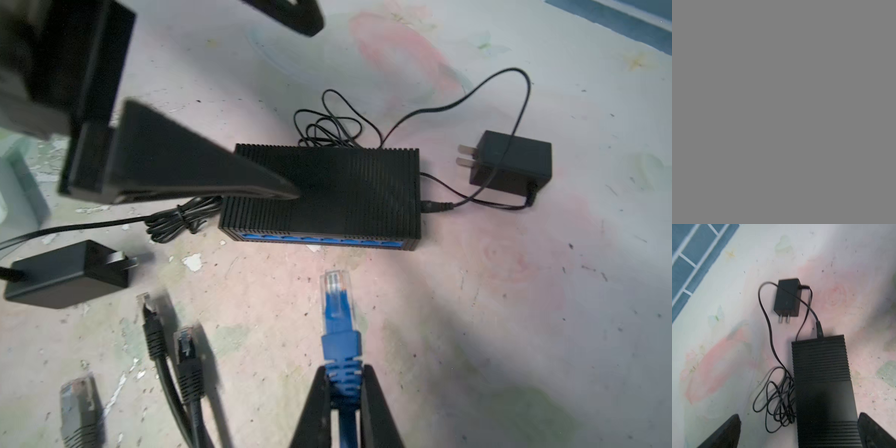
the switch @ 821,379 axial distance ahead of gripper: 2 in
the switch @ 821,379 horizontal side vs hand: Right
